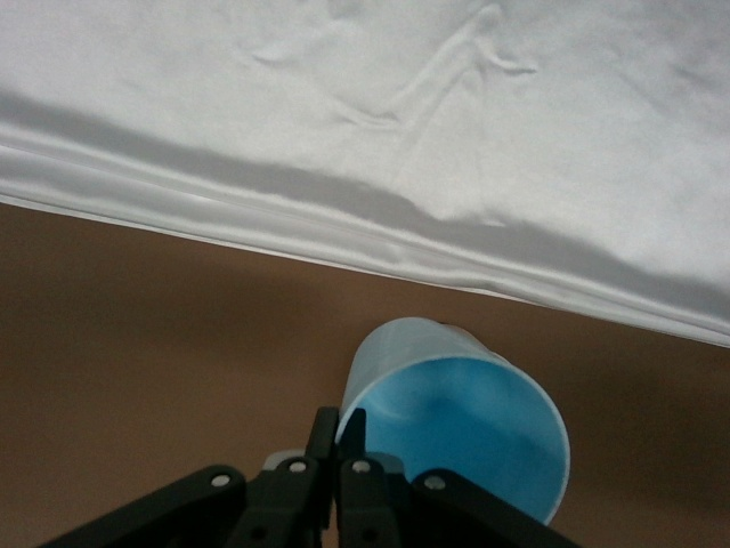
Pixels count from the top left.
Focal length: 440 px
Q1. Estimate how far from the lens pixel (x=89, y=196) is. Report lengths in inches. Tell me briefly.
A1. Somewhere near 13 inches.

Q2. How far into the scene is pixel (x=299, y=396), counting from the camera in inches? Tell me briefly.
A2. Its depth is about 15 inches.

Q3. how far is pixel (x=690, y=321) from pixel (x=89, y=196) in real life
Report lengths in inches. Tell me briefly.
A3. About 20 inches.

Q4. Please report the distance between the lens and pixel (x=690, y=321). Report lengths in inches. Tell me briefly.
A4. Pixel (x=690, y=321) sits about 15 inches away.

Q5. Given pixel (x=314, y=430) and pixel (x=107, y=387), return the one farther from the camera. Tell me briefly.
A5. Pixel (x=107, y=387) is the farther one.

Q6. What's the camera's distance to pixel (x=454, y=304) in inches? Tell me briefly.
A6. Pixel (x=454, y=304) sits about 15 inches away.

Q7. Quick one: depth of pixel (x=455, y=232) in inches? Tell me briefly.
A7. It's about 14 inches away.

